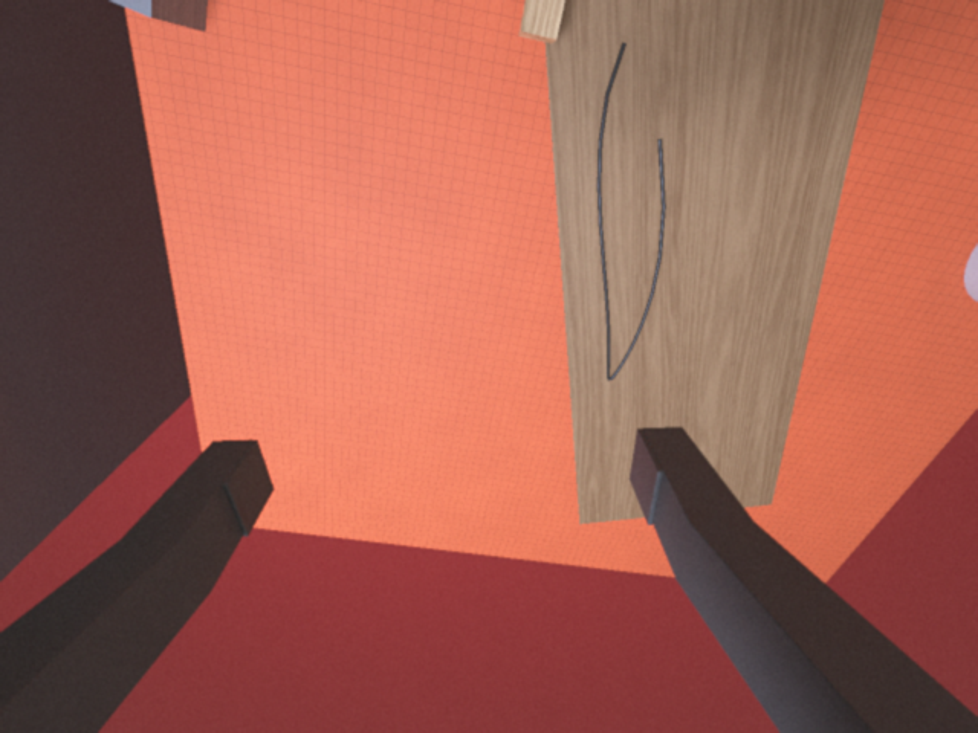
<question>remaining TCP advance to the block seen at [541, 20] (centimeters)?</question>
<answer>The block seen at [541, 20]: 25.8 centimeters.</answer>
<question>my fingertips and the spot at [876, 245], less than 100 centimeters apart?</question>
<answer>Yes.</answer>
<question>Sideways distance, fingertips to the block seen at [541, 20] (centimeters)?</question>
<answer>About 4.4 centimeters right.</answer>
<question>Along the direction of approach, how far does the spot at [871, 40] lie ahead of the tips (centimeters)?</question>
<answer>Still 27.8 centimeters.</answer>
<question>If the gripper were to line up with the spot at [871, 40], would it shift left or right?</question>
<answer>Right, as far as I can tell.</answer>
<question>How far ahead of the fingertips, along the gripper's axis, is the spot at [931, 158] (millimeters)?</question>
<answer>Something like 279 millimeters.</answer>
